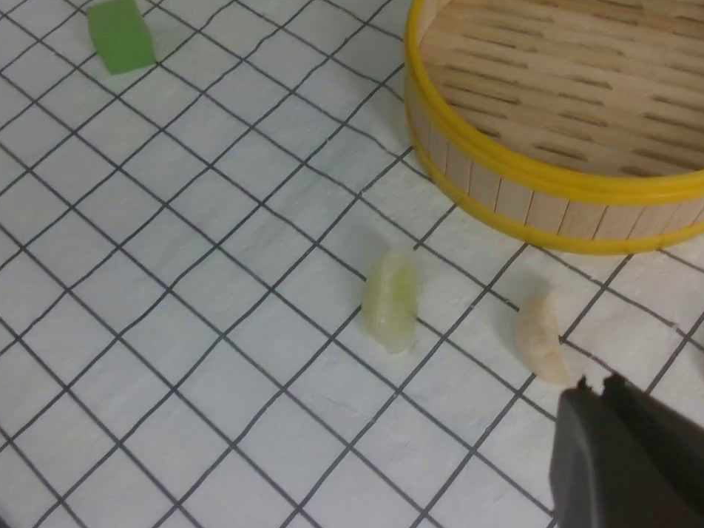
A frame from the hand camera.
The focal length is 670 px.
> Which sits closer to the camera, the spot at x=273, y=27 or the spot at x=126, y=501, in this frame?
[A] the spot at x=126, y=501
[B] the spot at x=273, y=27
[A]
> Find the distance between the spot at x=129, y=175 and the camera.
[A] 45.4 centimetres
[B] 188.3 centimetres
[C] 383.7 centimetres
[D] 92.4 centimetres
[A]
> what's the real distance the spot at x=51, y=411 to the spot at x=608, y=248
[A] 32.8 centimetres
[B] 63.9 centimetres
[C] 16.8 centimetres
[A]
